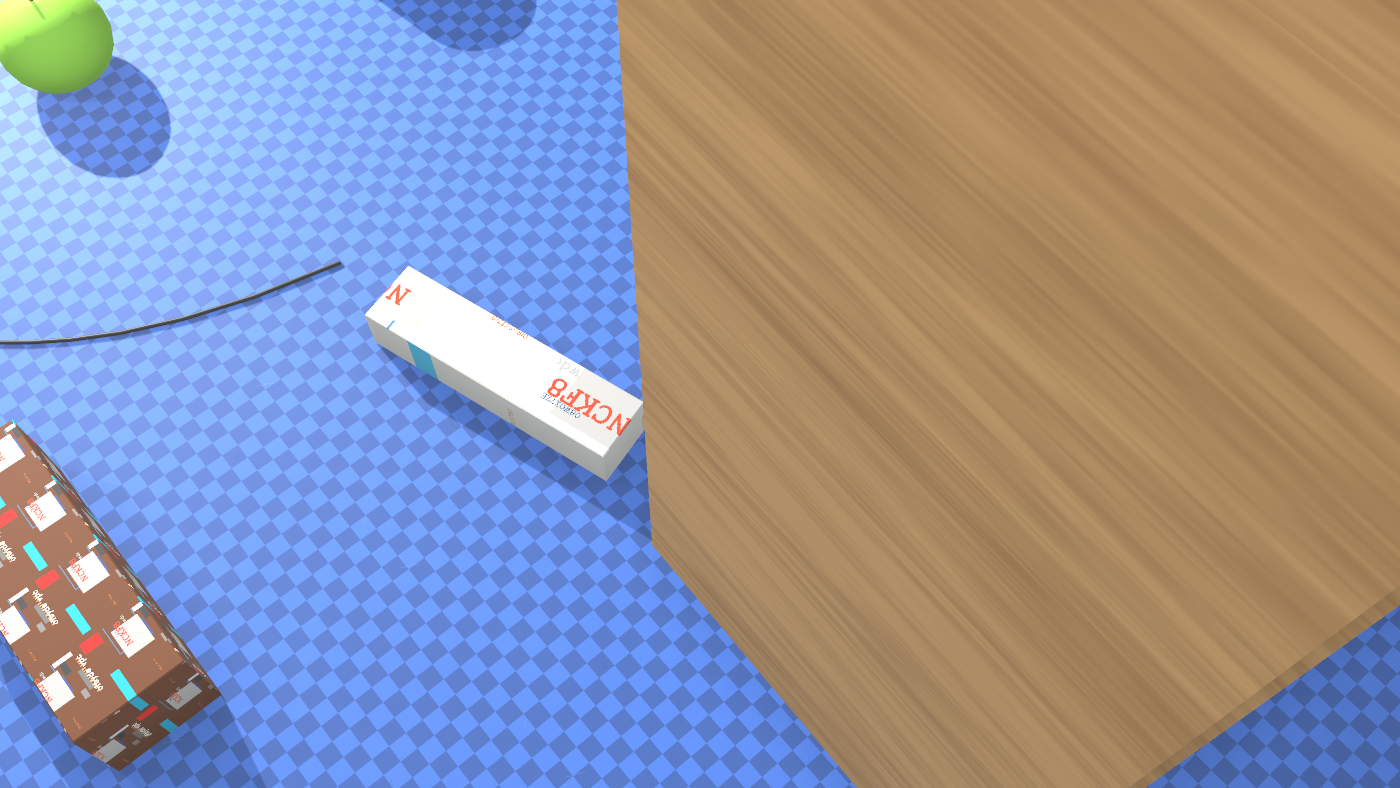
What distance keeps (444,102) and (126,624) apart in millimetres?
462

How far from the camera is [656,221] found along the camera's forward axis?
0.531m

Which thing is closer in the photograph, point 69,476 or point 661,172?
point 661,172

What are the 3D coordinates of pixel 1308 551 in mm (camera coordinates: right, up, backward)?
(140, -36, -313)

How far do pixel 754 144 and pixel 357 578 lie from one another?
0.530m

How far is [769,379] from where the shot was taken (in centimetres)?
53.0

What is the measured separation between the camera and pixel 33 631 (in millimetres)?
768

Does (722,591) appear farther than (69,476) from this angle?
No

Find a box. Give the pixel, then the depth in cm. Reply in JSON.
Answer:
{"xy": [86, 616], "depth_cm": 77.3}

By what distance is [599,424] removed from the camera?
868 mm

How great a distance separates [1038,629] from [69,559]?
0.583 m

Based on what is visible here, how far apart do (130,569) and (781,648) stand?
16.25 inches

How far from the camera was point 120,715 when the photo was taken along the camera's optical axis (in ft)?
2.474

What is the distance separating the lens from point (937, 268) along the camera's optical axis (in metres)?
0.376

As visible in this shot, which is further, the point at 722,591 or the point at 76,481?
the point at 76,481

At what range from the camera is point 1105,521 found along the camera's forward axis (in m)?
0.381

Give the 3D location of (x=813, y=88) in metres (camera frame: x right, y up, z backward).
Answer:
(0.031, 0.084, -0.374)

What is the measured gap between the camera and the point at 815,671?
0.724 m
